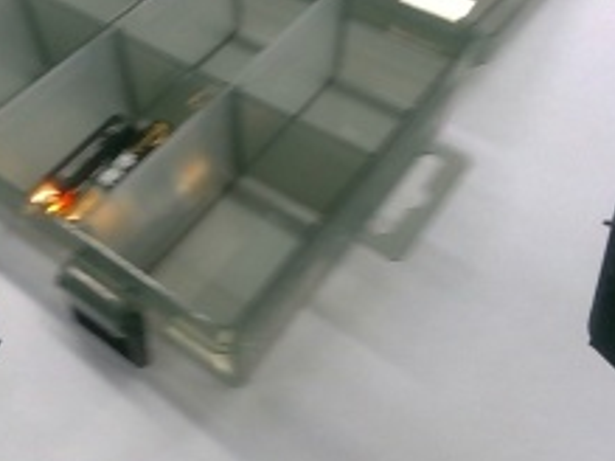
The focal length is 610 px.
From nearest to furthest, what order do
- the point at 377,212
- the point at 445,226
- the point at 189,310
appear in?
the point at 189,310 < the point at 377,212 < the point at 445,226

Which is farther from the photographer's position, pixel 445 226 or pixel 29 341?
pixel 445 226

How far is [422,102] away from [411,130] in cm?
1.1

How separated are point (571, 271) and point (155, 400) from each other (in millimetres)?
131

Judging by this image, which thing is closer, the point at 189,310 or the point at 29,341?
the point at 189,310

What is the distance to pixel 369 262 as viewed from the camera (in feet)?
0.640

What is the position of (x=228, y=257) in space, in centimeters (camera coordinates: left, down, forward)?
(2.5, 0.8, 19.3)

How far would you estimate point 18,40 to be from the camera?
8.51 inches

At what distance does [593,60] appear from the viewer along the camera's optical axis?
0.837 ft

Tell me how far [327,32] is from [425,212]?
8.5 centimetres

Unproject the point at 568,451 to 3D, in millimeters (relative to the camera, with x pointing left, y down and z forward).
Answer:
(-67, 57, 165)

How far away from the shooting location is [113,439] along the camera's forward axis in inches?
6.22

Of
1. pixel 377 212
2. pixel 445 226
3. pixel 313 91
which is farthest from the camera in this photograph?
pixel 313 91

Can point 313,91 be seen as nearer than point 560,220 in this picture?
No

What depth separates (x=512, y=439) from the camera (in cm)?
16.6

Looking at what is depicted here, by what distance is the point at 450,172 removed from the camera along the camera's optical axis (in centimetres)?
17.4

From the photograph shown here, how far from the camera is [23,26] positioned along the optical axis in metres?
0.215

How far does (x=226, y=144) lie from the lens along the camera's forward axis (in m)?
0.191

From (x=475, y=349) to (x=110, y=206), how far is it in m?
0.110

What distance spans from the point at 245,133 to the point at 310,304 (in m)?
0.057

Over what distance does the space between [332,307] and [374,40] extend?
0.362 feet

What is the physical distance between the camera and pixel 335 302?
0.612 ft

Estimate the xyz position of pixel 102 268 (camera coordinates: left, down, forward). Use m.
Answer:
(0.050, 0.009, 0.146)
